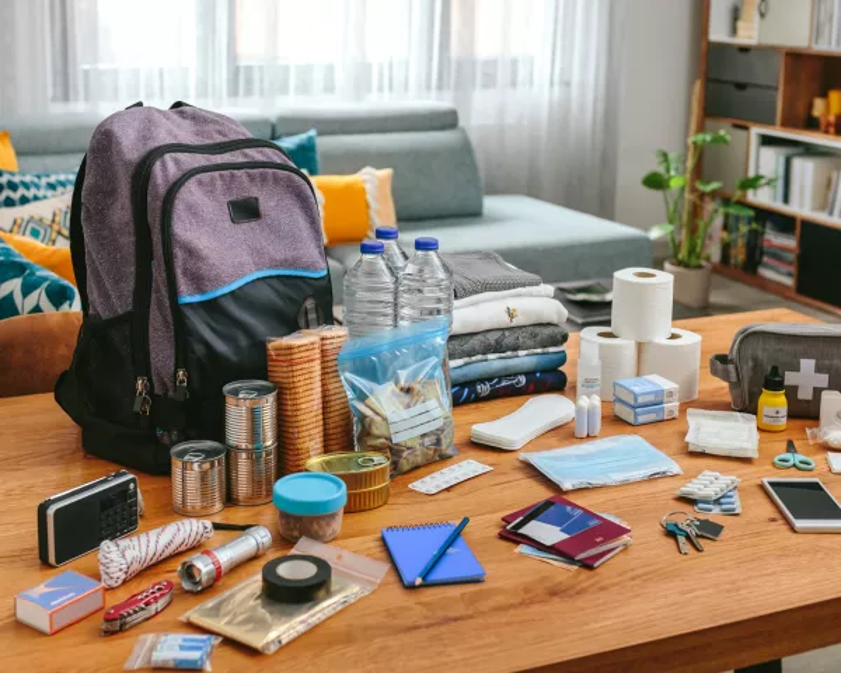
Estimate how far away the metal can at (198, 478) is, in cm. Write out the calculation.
Edges: (198, 440), (198, 516)
True span parallel to the image plane ~ 9.2 cm
Span in pixels = 516 - 440 = 76 px
Focal length ~ 1180 px
Distance = focal length * true span / span in pixels = 1180 * 9.2 / 76 = 142.8 cm
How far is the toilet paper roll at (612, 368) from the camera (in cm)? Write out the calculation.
Edges: (608, 326), (608, 401)
True span parallel to the image plane ~ 11.7 cm
Span in pixels = 401 - 326 = 75 px
Distance = focal length * true span / span in pixels = 1180 * 11.7 / 75 = 184.1 cm
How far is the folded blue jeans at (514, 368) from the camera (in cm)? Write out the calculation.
Edges: (449, 375), (566, 357)
True span parallel to the image plane ~ 18.3 cm
Span in pixels = sqrt((566 - 449)**2 + (375 - 357)**2) = 118 px
Distance = focal length * true span / span in pixels = 1180 * 18.3 / 118 = 183.0 cm
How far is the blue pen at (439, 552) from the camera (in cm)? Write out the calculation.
Edges: (468, 517), (416, 585)
True span parallel to the image plane ~ 9.7 cm
Span in pixels = sqrt((468 - 416)**2 + (585 - 517)**2) = 86 px
Distance = focal length * true span / span in pixels = 1180 * 9.7 / 86 = 133.1 cm
